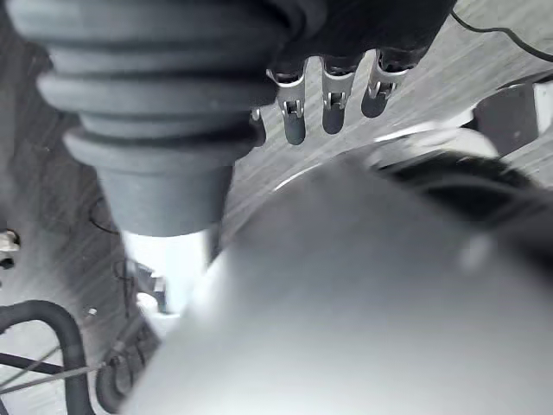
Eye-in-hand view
How far away does the spot at pixel (370, 341) sit from the point where this was shot?

6.7 centimeters

Do you think the spot at pixel (320, 347) or the spot at pixel (18, 233) is closer to the camera?

the spot at pixel (320, 347)

Can you tell how far the spot at pixel (327, 207) is from the camera?

11.1 centimeters

Which is closer to where the photo was taken from, the spot at pixel (476, 43) or the spot at pixel (118, 184)?

the spot at pixel (118, 184)

What is the distance between the spot at pixel (118, 184) and the spot at pixel (18, 233), measured point to point?

170.3 centimeters

the depth at the spot at pixel (458, 303)?

6.6 centimeters

Distance of the spot at pixel (458, 303) relative to the spot at pixel (476, 43)?

72.9 centimeters

